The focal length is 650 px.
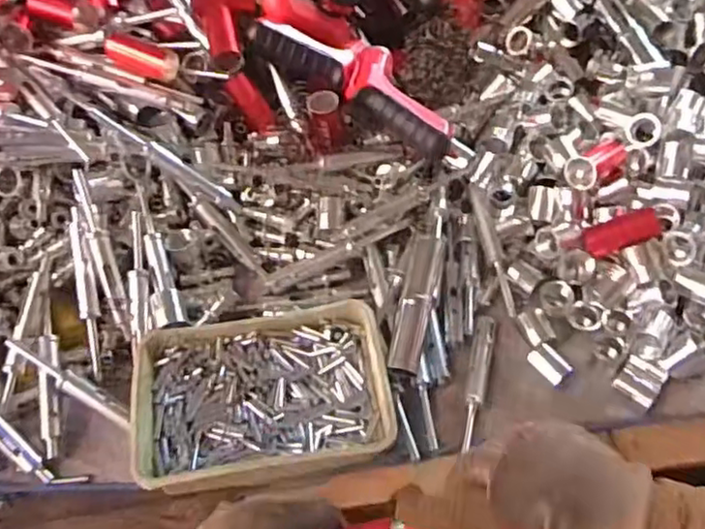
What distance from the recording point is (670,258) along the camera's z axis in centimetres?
56.5

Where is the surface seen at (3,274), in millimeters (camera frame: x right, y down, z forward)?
(-312, 9, 595)

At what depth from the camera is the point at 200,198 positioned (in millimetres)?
627

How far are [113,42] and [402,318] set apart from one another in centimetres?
37.2

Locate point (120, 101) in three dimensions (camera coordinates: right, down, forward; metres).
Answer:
(-0.223, -0.157, 0.636)

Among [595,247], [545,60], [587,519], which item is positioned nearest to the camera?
[587,519]

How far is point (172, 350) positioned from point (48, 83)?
0.279m

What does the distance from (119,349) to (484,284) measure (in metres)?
0.337

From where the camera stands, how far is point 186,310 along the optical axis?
1.939ft

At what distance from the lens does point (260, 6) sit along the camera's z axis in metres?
0.661

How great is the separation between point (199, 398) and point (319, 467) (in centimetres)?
11.8

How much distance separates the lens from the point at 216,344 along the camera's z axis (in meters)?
0.567

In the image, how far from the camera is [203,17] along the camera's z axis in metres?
0.649

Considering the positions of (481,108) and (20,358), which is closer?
(20,358)

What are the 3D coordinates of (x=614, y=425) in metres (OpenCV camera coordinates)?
(0.219, 0.135, 0.539)

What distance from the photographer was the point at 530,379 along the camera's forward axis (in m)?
0.566

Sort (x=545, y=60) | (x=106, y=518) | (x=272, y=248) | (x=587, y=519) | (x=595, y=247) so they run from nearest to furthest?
1. (x=587, y=519)
2. (x=106, y=518)
3. (x=595, y=247)
4. (x=272, y=248)
5. (x=545, y=60)

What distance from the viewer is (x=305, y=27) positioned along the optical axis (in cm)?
68.2

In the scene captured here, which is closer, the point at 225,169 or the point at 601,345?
the point at 601,345

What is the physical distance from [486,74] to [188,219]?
13.84 inches

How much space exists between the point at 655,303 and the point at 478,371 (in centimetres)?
16.2

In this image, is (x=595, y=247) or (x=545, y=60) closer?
(x=595, y=247)

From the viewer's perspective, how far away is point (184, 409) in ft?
1.764
